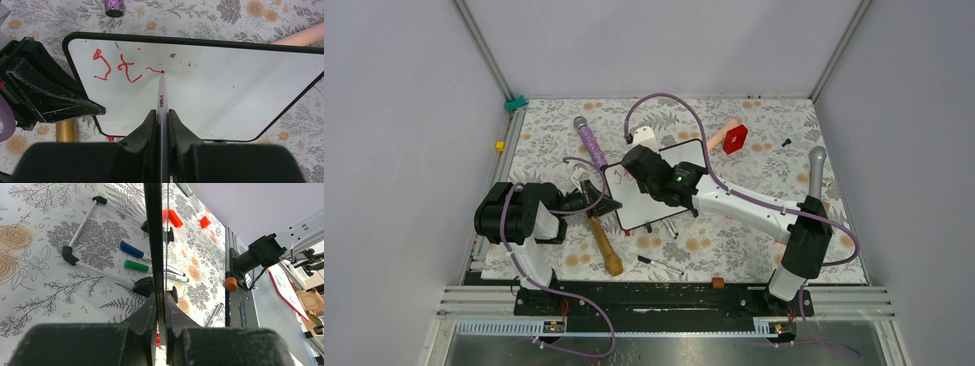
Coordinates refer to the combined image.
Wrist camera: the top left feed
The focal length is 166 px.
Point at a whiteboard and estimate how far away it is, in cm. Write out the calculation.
Position in the image: (229, 87)
Endpoints: (81, 83), (301, 96)
Apparent size = sqrt((301 - 81)^2 + (96 - 83)^2) = 220 px
True size ≈ 29.6 cm
Depth = focal length * true size / apparent size = 166 * 29.6 / 220 = 22.3 cm
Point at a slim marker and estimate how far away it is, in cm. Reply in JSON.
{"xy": [162, 91], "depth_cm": 15.7}
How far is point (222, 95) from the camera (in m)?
0.230
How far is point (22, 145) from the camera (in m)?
0.319
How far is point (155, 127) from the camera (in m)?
0.106
